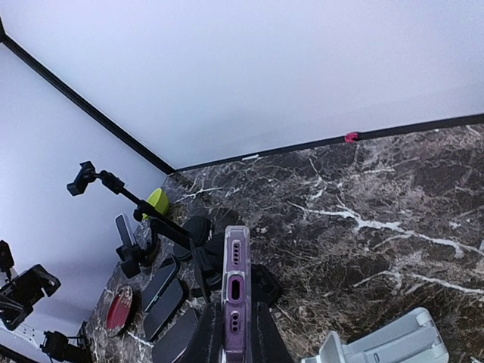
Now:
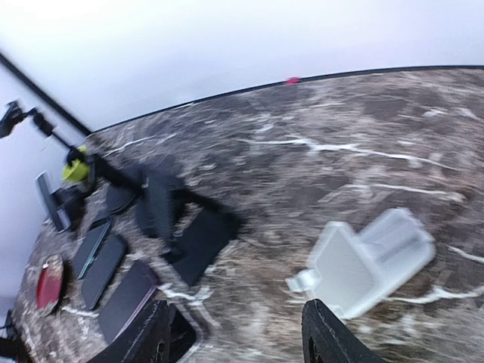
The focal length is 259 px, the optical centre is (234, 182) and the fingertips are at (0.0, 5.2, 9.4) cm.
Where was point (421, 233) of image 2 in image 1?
[436, 343]
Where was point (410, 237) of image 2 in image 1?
[421, 347]
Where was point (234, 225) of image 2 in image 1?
[276, 294]
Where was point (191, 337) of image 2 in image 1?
out of view
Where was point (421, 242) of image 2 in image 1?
[433, 353]
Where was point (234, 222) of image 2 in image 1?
[276, 291]
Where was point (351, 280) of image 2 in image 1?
out of view
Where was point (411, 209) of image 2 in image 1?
[437, 310]
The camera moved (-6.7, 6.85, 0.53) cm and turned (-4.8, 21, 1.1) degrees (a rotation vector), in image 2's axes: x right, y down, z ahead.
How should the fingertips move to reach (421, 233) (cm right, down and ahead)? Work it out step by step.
Same point in image 1: (436, 343)
Lens distortion: too large to triangulate
Estimated depth ~ 20.6 cm
Right of the camera ~ 18.4 cm
Down from the camera ~ 5.0 cm
Offset = (right, down, depth) - fingertips = (18.4, 5.0, 20.6) - (0.0, 5.2, 9.4) = (18.4, -0.2, 11.2) cm
Between the fingers? no
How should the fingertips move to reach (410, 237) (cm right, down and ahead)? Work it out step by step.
Same point in image 1: (421, 347)
Lens distortion: too large to triangulate
Estimated depth ~ 20.8 cm
Right of the camera ~ 17.0 cm
Down from the camera ~ 5.4 cm
Offset = (right, down, depth) - fingertips = (17.0, 5.4, 20.8) - (0.0, 5.2, 9.4) = (17.0, 0.2, 11.4) cm
Between the fingers? no
